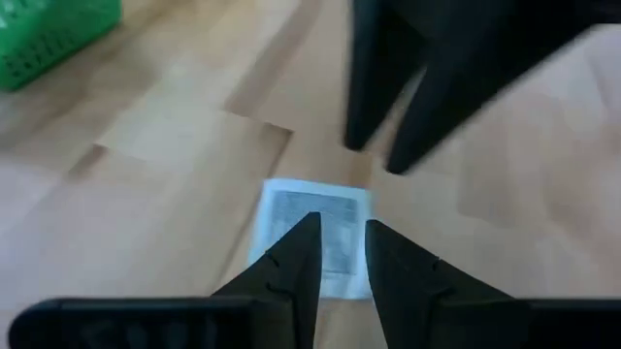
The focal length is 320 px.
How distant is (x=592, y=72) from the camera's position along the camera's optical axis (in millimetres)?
237

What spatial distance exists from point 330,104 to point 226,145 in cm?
6.8

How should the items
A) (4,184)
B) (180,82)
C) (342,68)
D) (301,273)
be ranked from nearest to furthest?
(301,273)
(4,184)
(180,82)
(342,68)

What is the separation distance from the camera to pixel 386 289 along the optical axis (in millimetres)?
84

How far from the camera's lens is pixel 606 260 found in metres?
0.145

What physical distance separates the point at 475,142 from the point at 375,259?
0.127 metres

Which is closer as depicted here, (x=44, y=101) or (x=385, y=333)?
(x=385, y=333)

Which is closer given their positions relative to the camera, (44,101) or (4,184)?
(4,184)

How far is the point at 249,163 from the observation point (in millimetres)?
160

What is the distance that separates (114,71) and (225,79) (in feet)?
0.225

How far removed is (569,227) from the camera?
0.154 metres

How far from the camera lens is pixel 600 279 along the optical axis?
139mm

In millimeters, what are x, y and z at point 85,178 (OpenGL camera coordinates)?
(-108, -1, -147)

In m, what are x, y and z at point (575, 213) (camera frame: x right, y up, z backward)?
(0.134, -0.019, -0.159)

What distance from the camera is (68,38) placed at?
0.573 feet

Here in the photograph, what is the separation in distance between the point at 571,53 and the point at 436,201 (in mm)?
207

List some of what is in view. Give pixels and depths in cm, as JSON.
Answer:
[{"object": "small white printed packet", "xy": [338, 215], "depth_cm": 14.5}]

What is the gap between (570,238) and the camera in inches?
5.92
